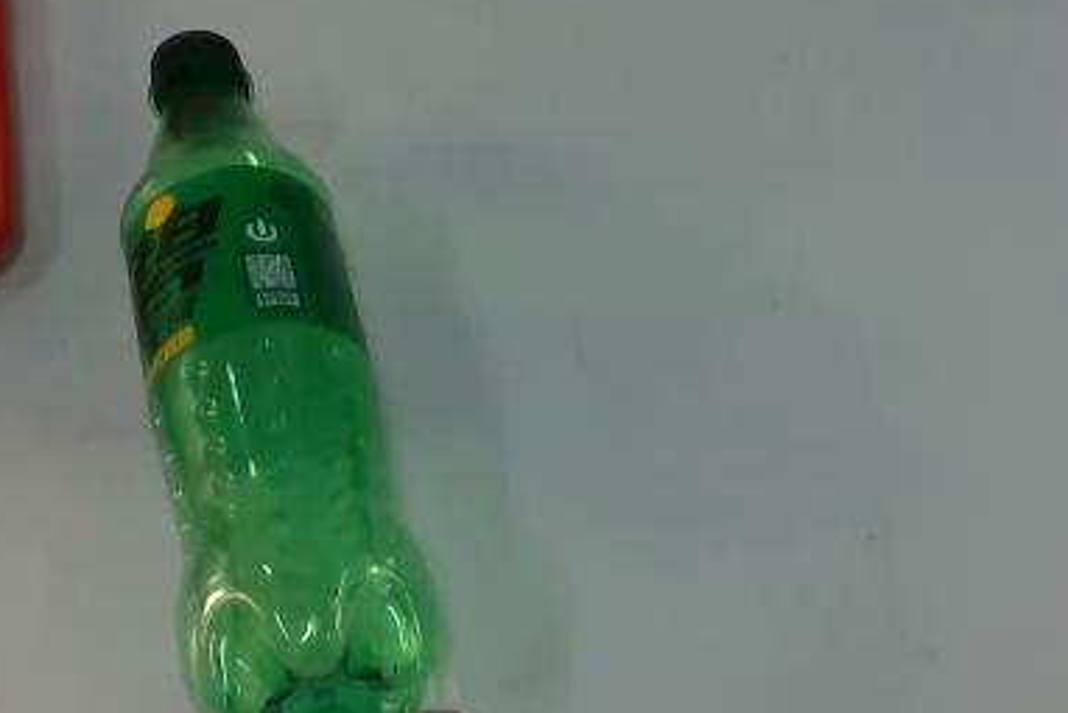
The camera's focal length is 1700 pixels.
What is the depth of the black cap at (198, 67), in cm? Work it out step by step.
Actual size: about 2.8 cm
Edge pixels: (151, 75), (239, 61)
Apparent size = sqrt((239 - 151)^2 + (75 - 61)^2) = 89 px
Depth = focal length * actual size / apparent size = 1700 * 2.8 / 89 = 53.5 cm
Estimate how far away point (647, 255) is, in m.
0.533
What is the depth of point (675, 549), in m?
0.464
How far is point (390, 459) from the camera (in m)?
0.485
